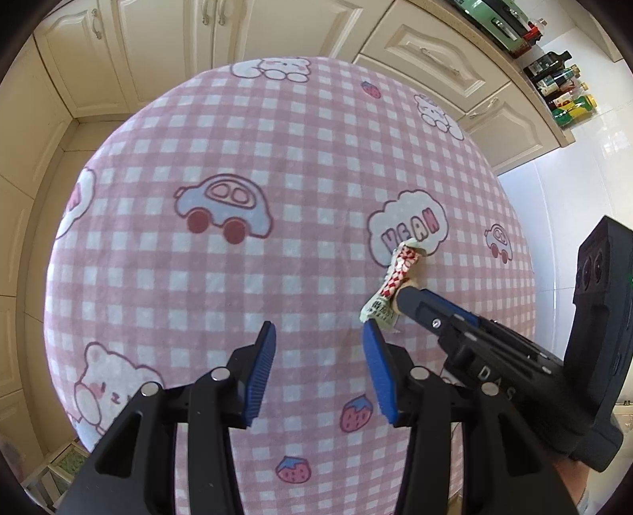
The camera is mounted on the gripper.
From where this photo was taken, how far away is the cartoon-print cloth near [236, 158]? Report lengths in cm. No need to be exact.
16cm
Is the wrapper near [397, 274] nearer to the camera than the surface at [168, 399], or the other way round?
the surface at [168, 399]
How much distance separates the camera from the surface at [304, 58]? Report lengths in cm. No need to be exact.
20cm
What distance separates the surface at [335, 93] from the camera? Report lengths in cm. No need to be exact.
19cm
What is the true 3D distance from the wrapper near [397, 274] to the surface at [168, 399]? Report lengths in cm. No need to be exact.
16cm
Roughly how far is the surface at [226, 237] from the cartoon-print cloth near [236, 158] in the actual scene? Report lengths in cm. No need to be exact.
6cm
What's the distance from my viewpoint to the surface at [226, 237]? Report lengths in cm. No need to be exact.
15cm
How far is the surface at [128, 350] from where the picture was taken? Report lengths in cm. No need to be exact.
11cm
